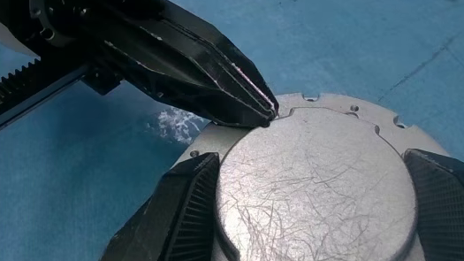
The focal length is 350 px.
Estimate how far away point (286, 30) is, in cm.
22.4
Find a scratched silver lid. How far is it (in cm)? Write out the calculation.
Position in the image: (316, 200)
Edges: (224, 250), (403, 165)
Apparent size = √((403 - 224)² + (250 - 165)²) = 198 px
Real size ≈ 5.3 cm
Depth = focal length × real size / apparent size = 350 × 5.3 / 198 = 9.4 cm
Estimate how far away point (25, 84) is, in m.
0.116
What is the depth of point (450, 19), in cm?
21.4
